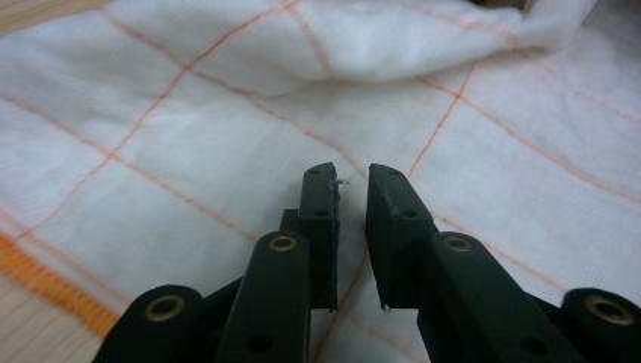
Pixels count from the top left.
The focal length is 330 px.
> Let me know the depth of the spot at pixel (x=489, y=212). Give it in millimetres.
125 mm
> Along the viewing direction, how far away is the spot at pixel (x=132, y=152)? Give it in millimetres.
120 mm
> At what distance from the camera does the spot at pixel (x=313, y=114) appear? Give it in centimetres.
12.9 cm
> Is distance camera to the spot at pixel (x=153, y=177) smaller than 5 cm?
no
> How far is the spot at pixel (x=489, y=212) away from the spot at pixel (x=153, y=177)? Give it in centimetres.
12.5 cm
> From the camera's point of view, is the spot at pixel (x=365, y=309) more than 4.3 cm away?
yes
